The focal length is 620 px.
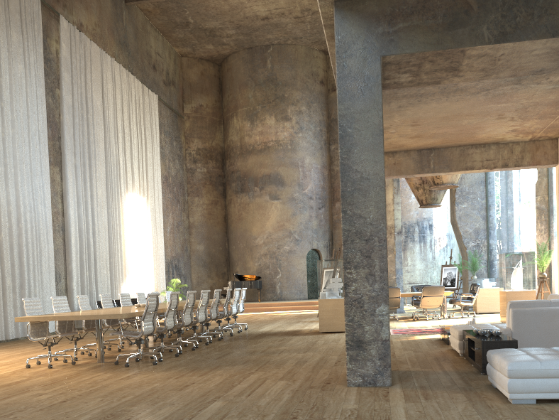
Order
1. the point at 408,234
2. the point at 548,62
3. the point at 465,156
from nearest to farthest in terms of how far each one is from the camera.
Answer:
the point at 548,62
the point at 465,156
the point at 408,234

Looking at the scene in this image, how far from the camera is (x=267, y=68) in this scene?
28763 millimetres

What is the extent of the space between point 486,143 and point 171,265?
50.8 feet

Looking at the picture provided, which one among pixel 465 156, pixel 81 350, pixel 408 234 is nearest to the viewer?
pixel 81 350

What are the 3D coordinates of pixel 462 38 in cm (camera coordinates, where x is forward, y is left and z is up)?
(639, -175, 161)

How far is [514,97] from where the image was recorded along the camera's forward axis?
10.4 m

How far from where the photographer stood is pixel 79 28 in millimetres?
19494

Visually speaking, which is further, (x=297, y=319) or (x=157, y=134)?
(x=157, y=134)

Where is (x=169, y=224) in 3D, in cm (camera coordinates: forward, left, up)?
(2614, 458, -63)

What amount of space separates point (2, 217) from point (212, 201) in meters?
15.8

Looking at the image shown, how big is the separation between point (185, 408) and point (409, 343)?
5.75 metres

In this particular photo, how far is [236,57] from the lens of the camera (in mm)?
29480

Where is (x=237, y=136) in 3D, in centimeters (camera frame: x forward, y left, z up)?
(2918, 193, 325)

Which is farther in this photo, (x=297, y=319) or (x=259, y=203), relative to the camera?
(x=259, y=203)

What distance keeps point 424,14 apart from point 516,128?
6.82 meters

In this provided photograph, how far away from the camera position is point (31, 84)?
16.0 metres

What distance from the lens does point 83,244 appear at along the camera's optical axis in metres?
17.7

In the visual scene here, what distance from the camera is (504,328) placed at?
27.1 ft

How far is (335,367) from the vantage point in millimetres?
7674

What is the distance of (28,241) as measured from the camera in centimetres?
1498

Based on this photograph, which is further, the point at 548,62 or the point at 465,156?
the point at 465,156

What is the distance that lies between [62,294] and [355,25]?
12.8 metres

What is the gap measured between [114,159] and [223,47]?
10322 millimetres
